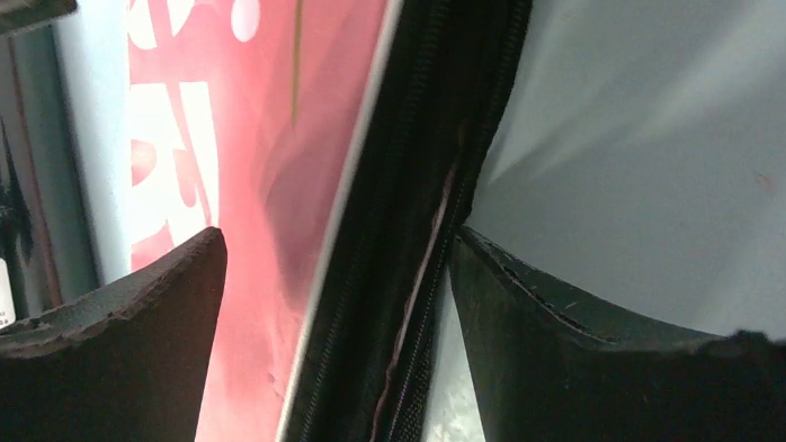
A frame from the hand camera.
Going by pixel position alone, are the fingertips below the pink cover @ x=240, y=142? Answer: Yes.
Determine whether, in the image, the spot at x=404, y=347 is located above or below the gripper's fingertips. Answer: Below.
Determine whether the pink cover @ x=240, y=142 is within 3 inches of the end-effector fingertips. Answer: Yes.
